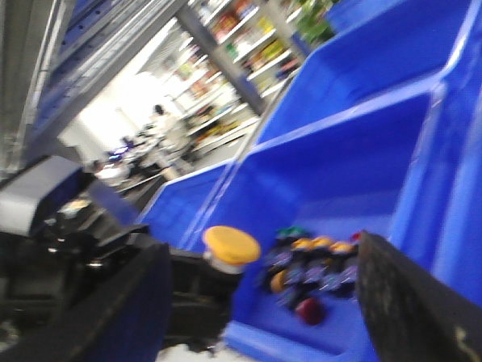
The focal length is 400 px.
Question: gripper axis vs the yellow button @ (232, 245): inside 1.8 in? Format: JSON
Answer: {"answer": false}

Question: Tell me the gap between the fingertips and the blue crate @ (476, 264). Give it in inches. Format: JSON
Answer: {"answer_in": 9.4}

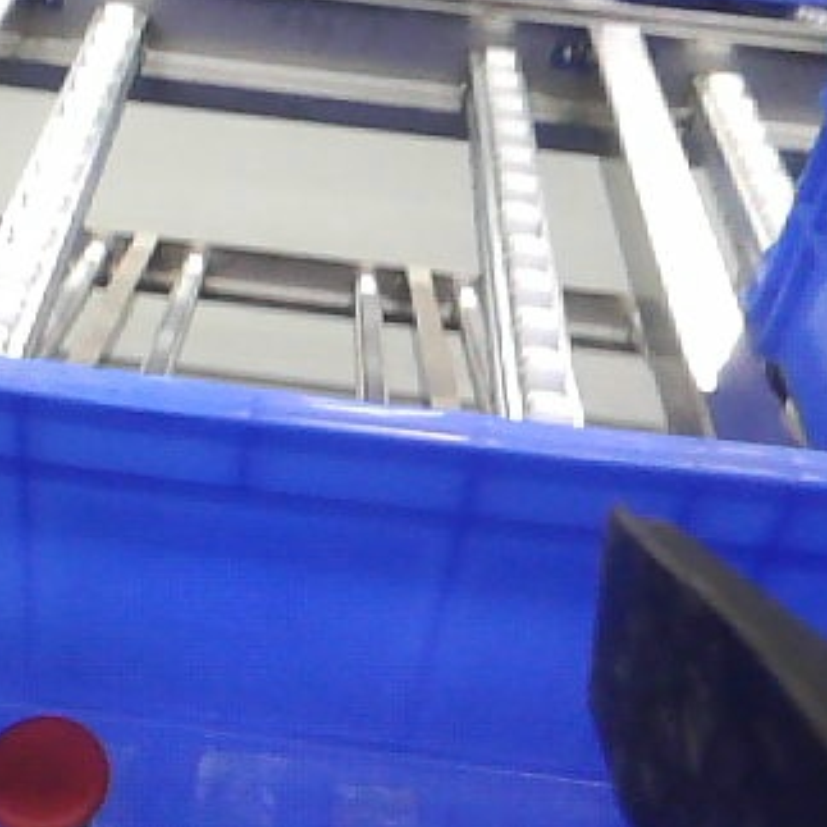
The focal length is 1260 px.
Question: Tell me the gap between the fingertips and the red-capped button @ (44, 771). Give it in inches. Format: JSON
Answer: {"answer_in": 11.2}

